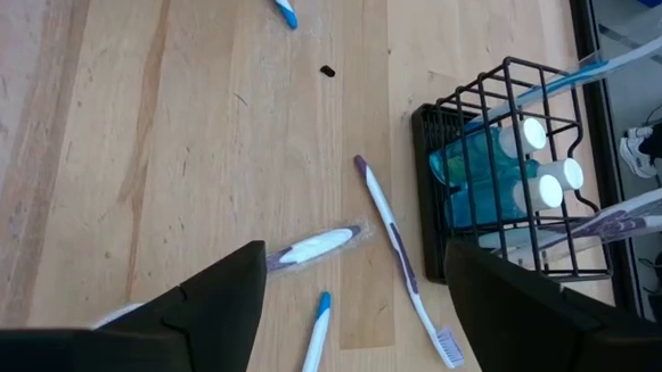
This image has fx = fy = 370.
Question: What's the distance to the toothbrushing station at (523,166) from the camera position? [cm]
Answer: 23.4 cm

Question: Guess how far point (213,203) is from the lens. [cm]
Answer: 24.4 cm

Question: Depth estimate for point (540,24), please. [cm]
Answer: 47.1 cm

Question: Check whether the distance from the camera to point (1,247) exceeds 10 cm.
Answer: yes

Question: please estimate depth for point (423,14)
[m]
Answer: 0.376 m

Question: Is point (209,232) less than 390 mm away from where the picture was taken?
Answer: yes

